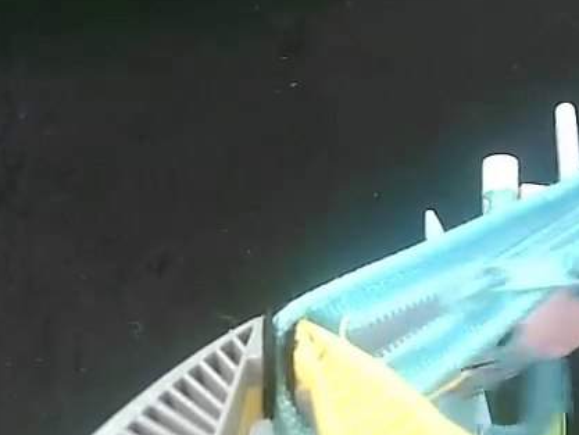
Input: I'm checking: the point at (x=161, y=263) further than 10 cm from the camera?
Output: yes
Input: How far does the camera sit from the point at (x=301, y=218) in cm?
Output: 32.3
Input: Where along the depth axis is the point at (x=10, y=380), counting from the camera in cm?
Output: 30.4
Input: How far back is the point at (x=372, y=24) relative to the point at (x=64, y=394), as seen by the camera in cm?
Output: 5.4
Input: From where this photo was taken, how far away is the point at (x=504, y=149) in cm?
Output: 33.6
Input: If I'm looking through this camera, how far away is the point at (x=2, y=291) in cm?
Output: 31.5
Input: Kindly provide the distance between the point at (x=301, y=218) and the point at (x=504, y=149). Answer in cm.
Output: 11.6
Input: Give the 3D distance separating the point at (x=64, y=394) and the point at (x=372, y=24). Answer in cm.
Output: 24.9
